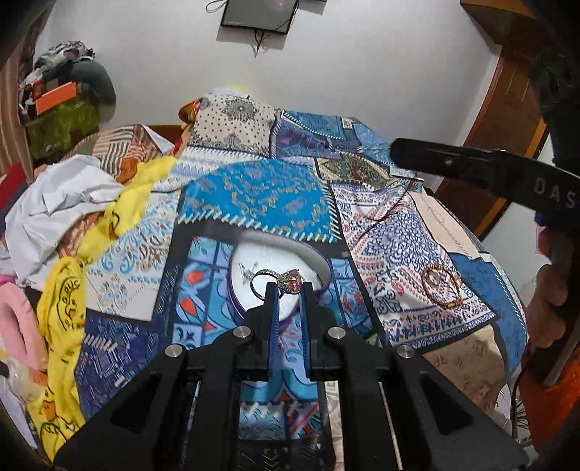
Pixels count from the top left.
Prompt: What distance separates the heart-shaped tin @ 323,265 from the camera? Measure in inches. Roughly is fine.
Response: 9 inches

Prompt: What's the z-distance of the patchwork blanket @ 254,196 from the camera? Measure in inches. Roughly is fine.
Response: 12 inches

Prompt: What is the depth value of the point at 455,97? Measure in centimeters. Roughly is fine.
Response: 128 centimeters

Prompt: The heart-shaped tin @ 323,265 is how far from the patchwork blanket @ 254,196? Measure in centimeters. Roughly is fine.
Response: 14 centimeters

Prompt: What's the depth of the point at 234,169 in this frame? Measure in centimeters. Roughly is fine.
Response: 33 centimeters

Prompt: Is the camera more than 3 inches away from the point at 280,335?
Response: yes

